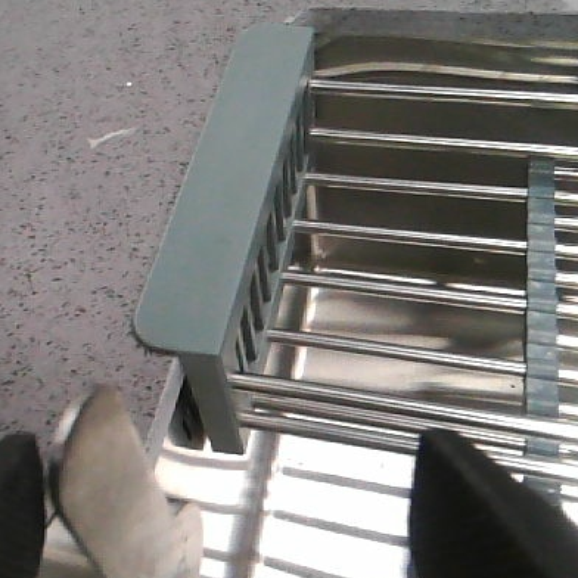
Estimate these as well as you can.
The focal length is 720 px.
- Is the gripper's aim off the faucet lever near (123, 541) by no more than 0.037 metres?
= Yes.
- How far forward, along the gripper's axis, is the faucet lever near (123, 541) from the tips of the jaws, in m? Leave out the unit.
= 0.006
